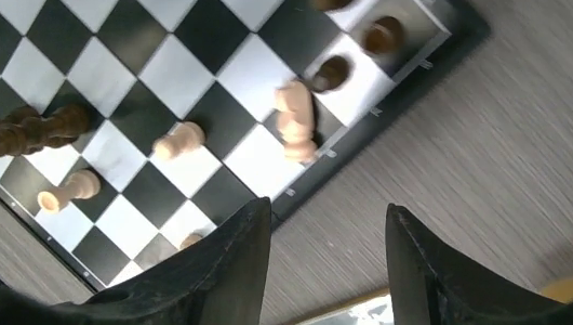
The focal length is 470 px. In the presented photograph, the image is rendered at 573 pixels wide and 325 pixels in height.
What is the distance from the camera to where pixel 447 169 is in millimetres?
233

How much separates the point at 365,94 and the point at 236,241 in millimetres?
131

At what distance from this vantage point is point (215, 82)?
0.242 meters

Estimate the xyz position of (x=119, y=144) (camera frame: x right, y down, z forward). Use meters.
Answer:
(-0.093, -0.010, 0.273)

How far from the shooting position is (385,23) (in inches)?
7.83

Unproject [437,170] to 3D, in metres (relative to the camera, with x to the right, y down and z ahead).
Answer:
(0.078, 0.004, 0.235)

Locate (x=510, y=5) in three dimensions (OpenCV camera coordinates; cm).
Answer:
(10.1, -7.1, 20.0)

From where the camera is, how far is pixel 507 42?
20.6 cm

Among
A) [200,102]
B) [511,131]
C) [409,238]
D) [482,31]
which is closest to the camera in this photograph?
[409,238]

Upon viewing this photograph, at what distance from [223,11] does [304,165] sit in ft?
0.278

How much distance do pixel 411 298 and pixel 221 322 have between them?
37 millimetres

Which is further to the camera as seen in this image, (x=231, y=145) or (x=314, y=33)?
(x=231, y=145)

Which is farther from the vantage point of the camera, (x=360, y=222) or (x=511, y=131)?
(x=360, y=222)

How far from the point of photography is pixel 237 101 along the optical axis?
241mm

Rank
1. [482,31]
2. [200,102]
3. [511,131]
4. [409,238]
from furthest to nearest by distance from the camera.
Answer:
[200,102] > [511,131] > [482,31] > [409,238]

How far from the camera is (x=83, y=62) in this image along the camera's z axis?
0.263 m

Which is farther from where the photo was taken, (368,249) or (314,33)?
(368,249)

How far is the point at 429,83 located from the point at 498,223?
8.5cm

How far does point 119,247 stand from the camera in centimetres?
29.9

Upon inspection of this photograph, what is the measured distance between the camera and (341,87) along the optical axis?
0.218m

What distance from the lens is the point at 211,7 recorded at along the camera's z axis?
0.229 m

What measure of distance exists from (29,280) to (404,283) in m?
0.340

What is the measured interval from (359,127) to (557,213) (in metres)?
0.109
